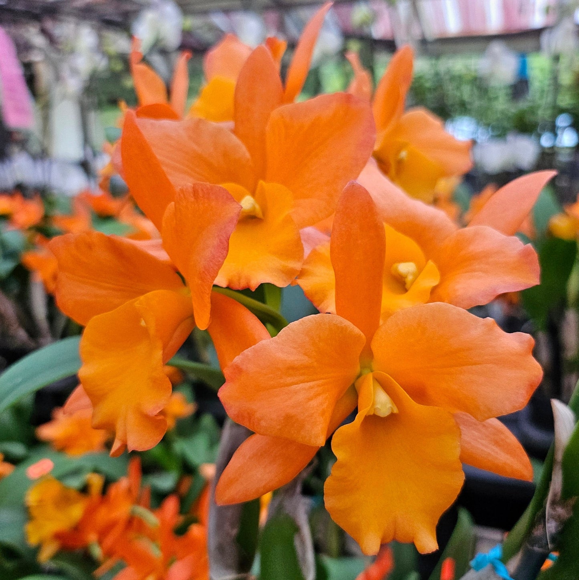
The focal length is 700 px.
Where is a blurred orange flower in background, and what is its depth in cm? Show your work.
Location: (408, 131)
Edge pixels: (352, 53), (433, 199)
Size in pixels = √((433 - 352)² + (199 - 53)²) = 167 px
Real size ≈ 5.7 cm
Distance from the camera = focal length · real size / size in pixels = 700 · 5.7 / 167 = 23.9 cm
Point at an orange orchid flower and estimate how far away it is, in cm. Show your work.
Location: (389, 389)
Edge pixels: (230, 412), (540, 378)
Size in pixels = √((540 - 230)² + (412 - 378)²) = 312 px
Real size ≈ 7.0 cm
Distance from the camera = focal length · real size / size in pixels = 700 · 7.0 / 312 = 15.7 cm
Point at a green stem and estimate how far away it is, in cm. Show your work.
Location: (256, 308)
Edge pixels: (214, 286), (287, 325)
Size in pixels = √((287 - 214)² + (325 - 286)²) = 83 px
Real size ≈ 2.2 cm
Distance from the camera = focal length · real size / size in pixels = 700 · 2.2 / 83 = 18.6 cm
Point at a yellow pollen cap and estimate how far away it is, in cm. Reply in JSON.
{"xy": [381, 401], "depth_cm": 16.3}
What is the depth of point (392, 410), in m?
0.165
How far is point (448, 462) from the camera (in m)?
0.157
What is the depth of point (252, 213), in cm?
18.3
